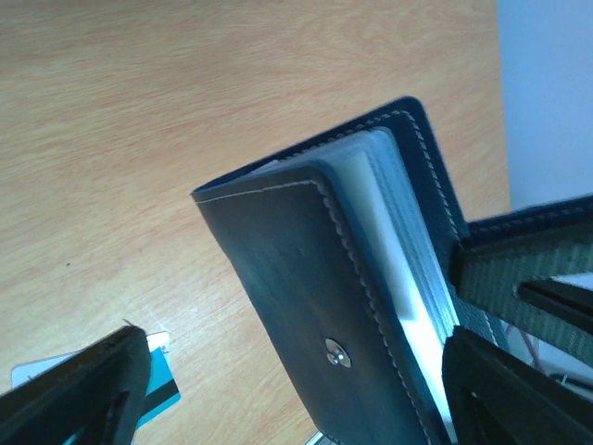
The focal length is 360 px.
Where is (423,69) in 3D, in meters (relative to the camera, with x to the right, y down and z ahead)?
(0.138, -0.158, 0.381)

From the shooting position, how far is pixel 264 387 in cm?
30.4

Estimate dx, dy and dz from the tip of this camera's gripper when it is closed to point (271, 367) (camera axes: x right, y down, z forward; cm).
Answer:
(-1.9, 9.1, 21.0)

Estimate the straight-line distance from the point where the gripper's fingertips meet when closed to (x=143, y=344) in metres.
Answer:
0.043

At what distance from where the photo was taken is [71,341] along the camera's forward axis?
0.695ft

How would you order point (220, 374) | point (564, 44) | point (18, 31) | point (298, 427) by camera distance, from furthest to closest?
point (564, 44), point (298, 427), point (220, 374), point (18, 31)

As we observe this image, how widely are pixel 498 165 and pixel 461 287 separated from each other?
48.3cm

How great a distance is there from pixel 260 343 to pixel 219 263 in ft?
0.264

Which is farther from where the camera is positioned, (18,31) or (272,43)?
(272,43)

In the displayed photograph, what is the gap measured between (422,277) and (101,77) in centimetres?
20.5

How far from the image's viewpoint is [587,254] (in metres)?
0.086

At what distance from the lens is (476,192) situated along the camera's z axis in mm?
481

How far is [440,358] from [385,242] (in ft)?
0.132

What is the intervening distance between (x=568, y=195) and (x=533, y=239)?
0.566 m

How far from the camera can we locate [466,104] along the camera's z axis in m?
0.440

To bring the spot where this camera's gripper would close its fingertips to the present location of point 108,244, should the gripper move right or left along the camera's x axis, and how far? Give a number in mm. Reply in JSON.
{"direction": "left", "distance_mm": 112}

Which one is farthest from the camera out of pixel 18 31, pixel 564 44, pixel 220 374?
pixel 564 44

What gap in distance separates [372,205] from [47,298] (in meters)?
0.204

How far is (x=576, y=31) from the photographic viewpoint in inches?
17.76

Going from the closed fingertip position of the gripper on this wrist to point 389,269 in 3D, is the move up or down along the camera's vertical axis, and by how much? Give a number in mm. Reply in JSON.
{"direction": "up", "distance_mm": 22}

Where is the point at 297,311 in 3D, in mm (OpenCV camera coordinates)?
(1, 29, 115)

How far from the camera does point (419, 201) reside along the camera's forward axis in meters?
0.098

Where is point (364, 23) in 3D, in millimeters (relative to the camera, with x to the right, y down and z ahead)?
(64, -175, 322)

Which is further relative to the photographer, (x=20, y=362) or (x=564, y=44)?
(x=564, y=44)

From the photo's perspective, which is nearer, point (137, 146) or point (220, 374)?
point (137, 146)

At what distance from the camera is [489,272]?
0.322ft

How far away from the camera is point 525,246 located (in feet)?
0.306
